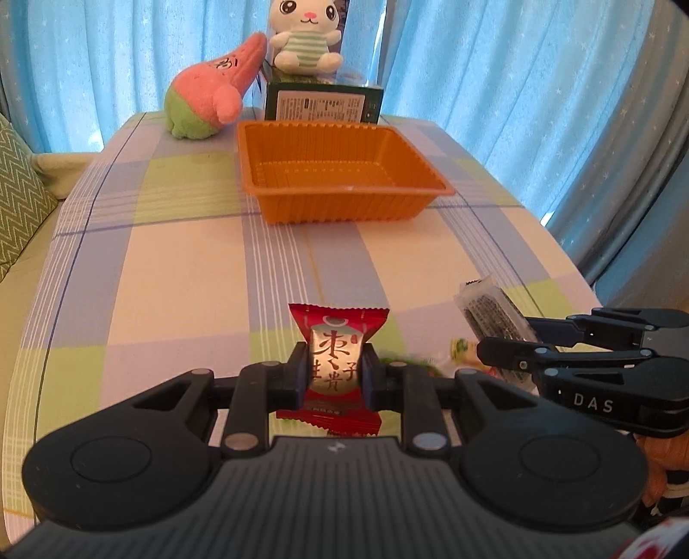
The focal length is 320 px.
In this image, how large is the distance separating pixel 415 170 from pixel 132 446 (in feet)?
1.581

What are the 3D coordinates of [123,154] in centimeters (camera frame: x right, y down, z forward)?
(-38.2, -21.1, 45.8)

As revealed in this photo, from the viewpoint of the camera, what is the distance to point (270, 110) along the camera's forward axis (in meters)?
0.469

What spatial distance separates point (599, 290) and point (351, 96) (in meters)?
1.339

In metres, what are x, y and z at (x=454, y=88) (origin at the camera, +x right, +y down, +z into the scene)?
(0.332, -0.516, 0.753)

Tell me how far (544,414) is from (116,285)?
1.214 ft

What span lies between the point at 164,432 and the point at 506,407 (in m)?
0.087

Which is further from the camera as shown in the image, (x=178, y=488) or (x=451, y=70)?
(x=451, y=70)

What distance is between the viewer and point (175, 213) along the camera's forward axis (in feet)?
1.245

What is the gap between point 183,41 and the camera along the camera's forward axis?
607 millimetres

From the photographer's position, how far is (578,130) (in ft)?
2.457

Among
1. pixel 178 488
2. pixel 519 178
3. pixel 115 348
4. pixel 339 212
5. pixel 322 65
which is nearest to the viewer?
pixel 178 488

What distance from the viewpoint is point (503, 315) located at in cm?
19.3

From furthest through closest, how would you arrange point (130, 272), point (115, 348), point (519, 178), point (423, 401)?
point (519, 178) → point (130, 272) → point (115, 348) → point (423, 401)

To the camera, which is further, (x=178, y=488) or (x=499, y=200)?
(x=499, y=200)

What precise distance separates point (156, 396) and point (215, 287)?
25.3 cm

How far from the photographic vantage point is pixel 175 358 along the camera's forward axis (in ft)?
0.841

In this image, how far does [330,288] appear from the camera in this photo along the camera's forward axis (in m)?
0.343

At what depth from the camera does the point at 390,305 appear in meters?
0.342

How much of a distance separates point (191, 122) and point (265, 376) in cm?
53.8

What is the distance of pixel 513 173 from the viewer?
0.942m

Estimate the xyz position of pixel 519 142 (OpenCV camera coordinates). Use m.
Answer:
(0.601, -0.424, 0.868)

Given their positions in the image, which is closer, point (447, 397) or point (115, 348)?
point (447, 397)
